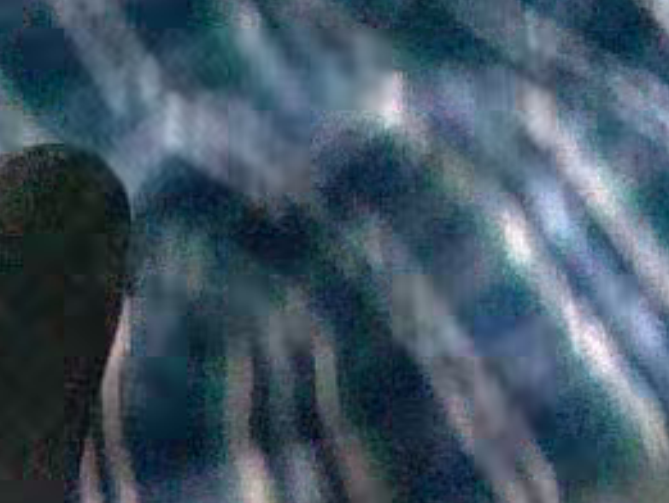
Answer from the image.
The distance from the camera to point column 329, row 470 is 0.118 metres.
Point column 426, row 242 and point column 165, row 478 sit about 0.038 metres from each other.
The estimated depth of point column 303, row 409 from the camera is 0.115 metres.
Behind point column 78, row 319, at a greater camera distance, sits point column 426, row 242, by 0.025 metres.
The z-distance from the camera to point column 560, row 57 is 0.127 metres.
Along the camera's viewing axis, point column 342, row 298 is 0.113 metres out.
